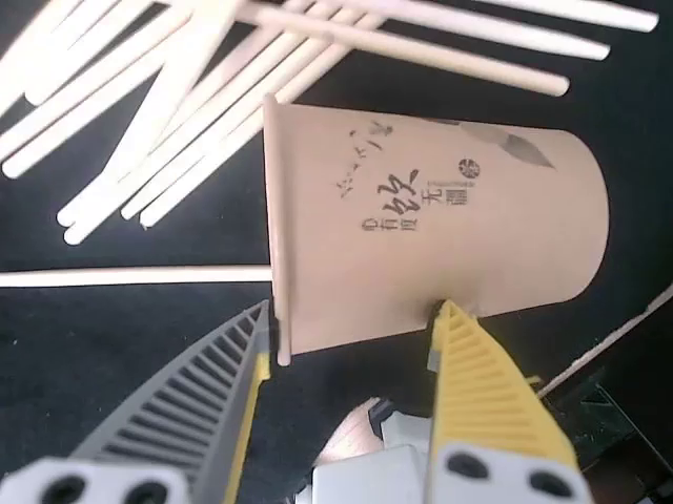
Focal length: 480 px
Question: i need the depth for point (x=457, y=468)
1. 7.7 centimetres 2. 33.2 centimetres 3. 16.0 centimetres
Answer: 1.

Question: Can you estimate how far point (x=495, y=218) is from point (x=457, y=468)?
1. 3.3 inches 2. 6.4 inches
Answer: 1.

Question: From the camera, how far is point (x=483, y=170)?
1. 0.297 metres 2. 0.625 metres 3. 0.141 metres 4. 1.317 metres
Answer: 3.

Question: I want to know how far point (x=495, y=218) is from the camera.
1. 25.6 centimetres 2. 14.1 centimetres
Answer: 2.

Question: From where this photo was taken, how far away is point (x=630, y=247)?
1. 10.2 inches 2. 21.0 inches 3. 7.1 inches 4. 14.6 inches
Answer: 3.

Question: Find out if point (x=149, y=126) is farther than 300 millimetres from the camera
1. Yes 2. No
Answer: 2.

